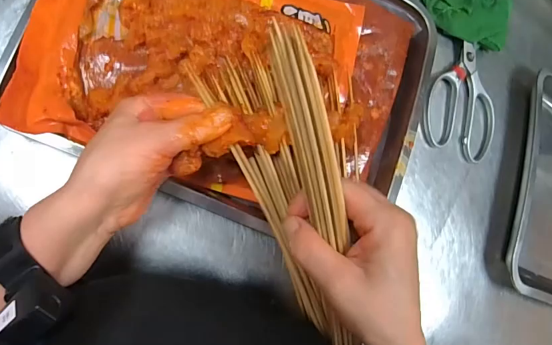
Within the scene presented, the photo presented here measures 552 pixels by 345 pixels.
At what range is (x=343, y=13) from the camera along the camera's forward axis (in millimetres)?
386

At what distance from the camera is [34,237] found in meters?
0.224

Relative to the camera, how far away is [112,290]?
246 mm

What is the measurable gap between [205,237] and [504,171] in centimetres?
39.2

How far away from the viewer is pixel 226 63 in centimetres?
35.9

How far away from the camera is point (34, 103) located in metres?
0.312

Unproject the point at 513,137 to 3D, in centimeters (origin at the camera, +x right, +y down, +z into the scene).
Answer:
(32.7, -5.2, 49.2)

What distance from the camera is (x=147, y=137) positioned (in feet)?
0.799

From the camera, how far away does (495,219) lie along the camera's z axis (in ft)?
1.551

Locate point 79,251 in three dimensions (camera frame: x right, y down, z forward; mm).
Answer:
(-127, 51, 243)

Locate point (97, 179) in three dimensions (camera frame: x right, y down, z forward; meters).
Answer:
(-0.106, 0.003, 0.230)

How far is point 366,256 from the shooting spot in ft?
0.776

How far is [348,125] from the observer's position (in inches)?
13.81
